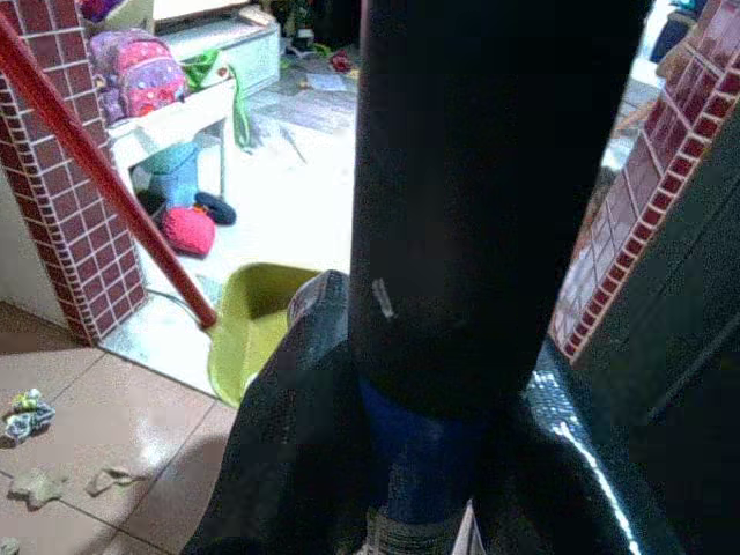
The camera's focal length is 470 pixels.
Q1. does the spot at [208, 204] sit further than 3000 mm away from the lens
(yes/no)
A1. No

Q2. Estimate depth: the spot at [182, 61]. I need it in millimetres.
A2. I'd estimate 1162 mm.

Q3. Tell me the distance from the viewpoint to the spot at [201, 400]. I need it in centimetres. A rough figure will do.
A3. Its depth is about 90 cm.

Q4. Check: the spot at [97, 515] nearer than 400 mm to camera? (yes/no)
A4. No

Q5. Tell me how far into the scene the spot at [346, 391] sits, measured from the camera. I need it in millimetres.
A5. That's 61 mm.

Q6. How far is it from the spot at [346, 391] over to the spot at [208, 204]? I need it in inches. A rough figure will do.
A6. The distance is about 53 in.

